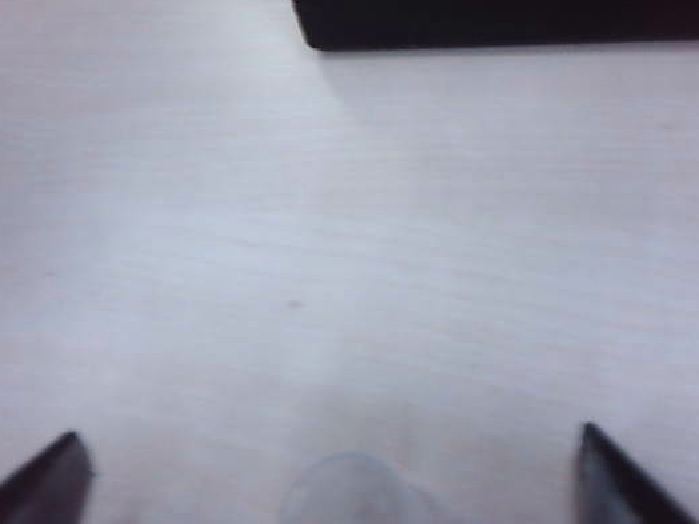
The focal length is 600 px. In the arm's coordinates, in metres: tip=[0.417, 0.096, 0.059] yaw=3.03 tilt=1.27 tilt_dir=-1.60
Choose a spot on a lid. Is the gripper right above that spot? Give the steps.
Lid: at (350, 491)
Going straight down, the gripper lands at: (376, 480)
Offset right in the picture ≈ -0.005 m
Offset up in the picture ≈ -0.002 m
Picture right, in the arm's axes = (cos(yaw), sin(yaw)) = (cos(3.03), sin(3.03)) = (-0.994, 0.111)
Picture up, in the arm's axes = (-sin(yaw), cos(yaw)) = (-0.111, -0.994)
Move = offset right × picture right + offset up × picture up = -0.005 × (-0.994, 0.111) + (-0.002) × (-0.111, -0.994) = (0.005, 0.001) m
New position = tip + move = (0.417, 0.096) + (0.005, 0.001) = (0.422, 0.097) m
Length of the move = √(0.005² + 0.001²) = 0.005 m
Lined up (within 0.02 m)? 0.005 < 0.02, so yes
